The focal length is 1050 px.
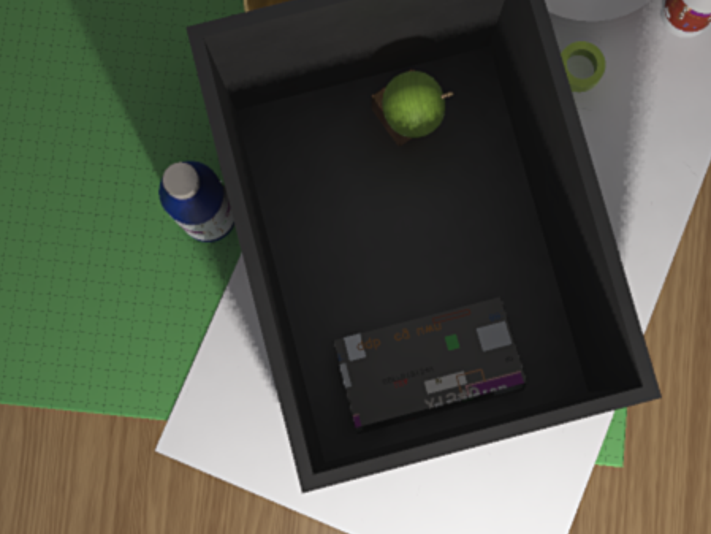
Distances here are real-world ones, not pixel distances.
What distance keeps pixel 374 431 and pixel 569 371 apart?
20.7 cm

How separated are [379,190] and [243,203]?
0.25 metres

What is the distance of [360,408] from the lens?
1010 mm

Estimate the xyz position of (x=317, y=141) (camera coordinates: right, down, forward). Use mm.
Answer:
(-40, -131, 1099)

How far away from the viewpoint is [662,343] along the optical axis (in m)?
1.93

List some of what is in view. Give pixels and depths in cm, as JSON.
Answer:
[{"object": "bottle", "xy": [197, 200], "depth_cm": 95.4}]

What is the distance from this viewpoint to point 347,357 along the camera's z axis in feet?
3.37

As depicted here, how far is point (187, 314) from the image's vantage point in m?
1.08

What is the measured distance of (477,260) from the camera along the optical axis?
1079mm

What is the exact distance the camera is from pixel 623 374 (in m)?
0.90

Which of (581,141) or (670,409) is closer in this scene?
(581,141)

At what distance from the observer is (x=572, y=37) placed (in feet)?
3.65

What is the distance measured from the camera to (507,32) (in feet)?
3.31

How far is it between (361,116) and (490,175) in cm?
14.7

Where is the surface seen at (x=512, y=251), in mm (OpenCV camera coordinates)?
(162, -16, 1080)

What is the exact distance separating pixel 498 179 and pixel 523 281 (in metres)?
0.11

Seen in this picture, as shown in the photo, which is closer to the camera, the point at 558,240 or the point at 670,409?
the point at 558,240

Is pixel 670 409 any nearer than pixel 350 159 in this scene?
No
